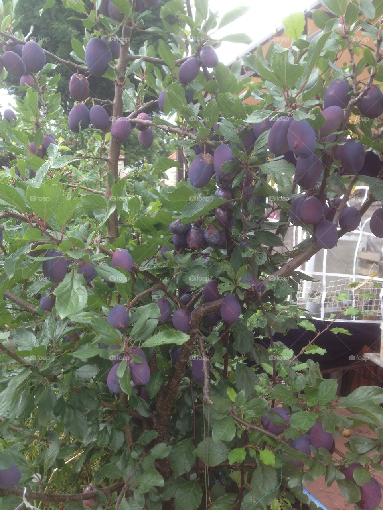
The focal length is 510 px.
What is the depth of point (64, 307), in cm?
59.5
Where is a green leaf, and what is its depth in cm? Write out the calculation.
Location: (71, 295)
Edge pixels: (64, 318), (77, 273)
Size in pixels = sqrt((77 - 64)**2 + (318 - 273)**2) = 47 px
True size ~ 5.6 cm
Depth = focal length * true size / size in pixels = 510 * 5.6 / 47 = 60.8 cm
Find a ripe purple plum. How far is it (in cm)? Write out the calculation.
Location: (301, 138)
Edge pixels: (297, 120), (306, 157)
Size in pixels = sqrt((306 - 297)**2 + (157 - 120)**2) = 38 px
True size ~ 4.7 cm
Depth = focal length * true size / size in pixels = 510 * 4.7 / 38 = 63.1 cm
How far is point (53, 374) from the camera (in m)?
0.774
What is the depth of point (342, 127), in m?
0.697
